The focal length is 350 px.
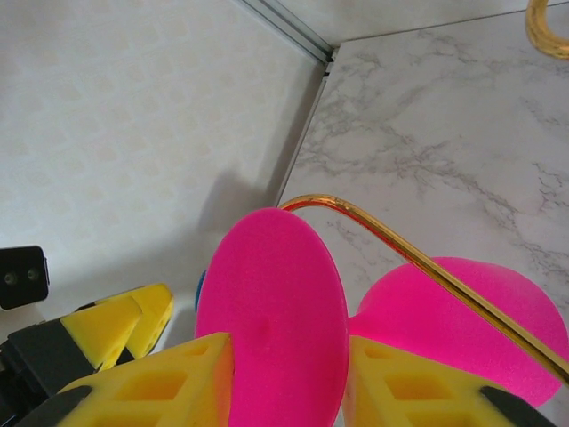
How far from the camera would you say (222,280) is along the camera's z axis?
124mm

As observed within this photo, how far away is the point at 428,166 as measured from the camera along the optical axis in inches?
18.17

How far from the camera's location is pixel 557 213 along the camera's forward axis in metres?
0.342

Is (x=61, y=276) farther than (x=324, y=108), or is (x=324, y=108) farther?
(x=324, y=108)

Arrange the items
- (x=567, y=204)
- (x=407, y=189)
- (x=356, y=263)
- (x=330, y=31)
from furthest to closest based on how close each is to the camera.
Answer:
(x=330, y=31)
(x=356, y=263)
(x=407, y=189)
(x=567, y=204)

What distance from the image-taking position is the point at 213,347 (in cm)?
8.0

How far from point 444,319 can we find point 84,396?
0.418 ft

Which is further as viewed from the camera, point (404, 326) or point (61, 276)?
point (61, 276)

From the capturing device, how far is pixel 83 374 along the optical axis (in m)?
0.196

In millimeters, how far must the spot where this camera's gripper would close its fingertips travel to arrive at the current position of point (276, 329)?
7

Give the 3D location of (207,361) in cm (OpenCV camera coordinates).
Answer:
(-1.6, 3.1, 7.4)

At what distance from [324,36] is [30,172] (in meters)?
0.561

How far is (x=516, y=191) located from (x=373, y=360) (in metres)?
0.384

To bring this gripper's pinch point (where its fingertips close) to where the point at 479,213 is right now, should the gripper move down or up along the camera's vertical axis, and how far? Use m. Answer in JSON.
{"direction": "up", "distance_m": 0.039}

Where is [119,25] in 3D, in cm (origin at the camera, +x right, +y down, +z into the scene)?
(-24.7, -28.7, 52.0)

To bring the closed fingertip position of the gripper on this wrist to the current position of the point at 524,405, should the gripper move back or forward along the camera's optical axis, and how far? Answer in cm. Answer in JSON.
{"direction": "back", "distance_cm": 3.4}

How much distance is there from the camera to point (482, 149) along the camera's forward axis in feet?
1.358

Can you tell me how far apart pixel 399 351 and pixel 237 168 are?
650mm

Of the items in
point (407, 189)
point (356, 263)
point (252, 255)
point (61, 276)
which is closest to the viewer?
point (252, 255)

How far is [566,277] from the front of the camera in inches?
12.75

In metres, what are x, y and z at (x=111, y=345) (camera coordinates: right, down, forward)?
(-0.101, 0.076, 0.203)

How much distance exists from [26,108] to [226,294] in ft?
1.723

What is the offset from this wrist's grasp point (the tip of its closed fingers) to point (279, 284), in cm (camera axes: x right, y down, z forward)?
(-0.2, -1.7, 0.6)

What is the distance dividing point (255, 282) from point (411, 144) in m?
0.443

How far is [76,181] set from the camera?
0.541m

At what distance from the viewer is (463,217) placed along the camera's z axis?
1.347 feet

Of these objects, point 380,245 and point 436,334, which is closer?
point 436,334
